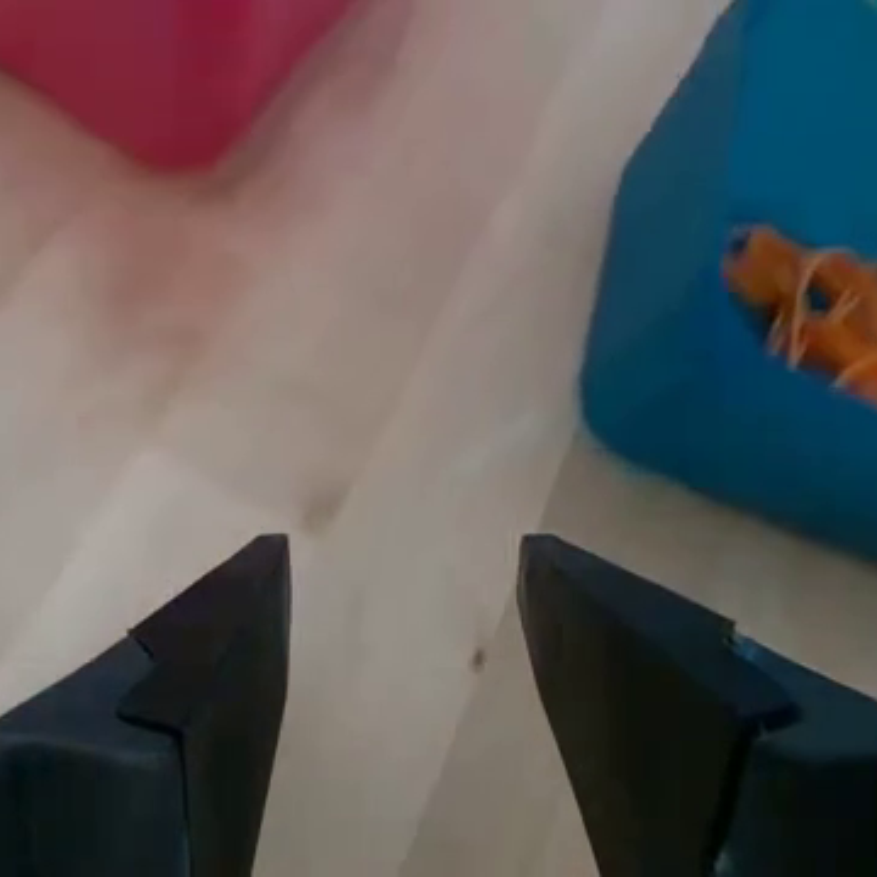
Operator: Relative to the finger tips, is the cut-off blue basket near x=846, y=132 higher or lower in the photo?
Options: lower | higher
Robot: higher
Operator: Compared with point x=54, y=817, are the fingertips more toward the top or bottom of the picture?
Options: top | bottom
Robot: top
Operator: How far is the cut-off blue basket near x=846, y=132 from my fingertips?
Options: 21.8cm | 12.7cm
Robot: 21.8cm
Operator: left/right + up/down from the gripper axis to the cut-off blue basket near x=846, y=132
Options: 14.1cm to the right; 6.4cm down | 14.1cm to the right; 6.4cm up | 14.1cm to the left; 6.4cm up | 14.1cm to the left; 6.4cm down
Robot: 14.1cm to the right; 6.4cm up
